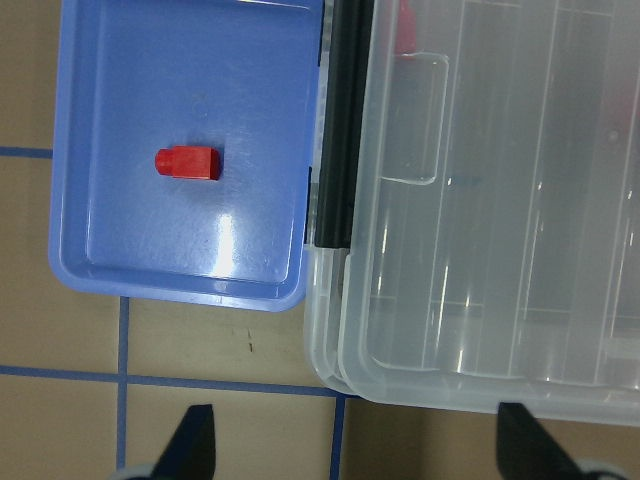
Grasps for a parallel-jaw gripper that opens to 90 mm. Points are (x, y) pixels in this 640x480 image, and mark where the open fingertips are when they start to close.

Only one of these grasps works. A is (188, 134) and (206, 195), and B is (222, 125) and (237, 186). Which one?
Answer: A

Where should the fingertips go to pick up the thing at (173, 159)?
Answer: [[190, 138], [190, 188]]

